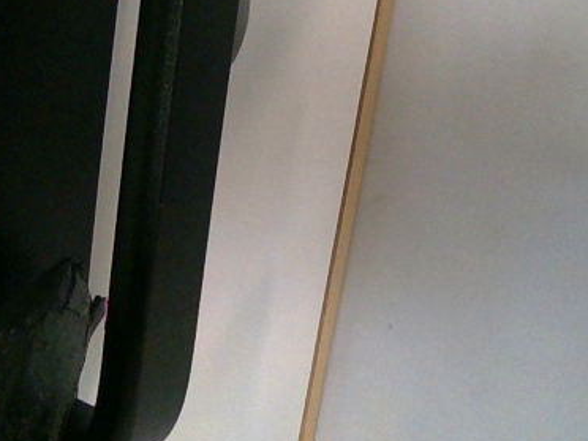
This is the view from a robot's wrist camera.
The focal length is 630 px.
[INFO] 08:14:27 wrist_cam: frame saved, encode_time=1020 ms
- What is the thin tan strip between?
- The tan strip is between two pale, flat surfaces.
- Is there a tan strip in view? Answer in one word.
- Yes
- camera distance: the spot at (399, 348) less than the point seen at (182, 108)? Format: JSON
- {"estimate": false}
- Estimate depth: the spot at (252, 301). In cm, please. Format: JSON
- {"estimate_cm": 19.1}
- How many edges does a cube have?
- 12 edges
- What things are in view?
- There are smooth black parts, a rough dark piece at the lower left, a thin tan strip and pale flat surfaces.
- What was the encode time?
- 1020 ms
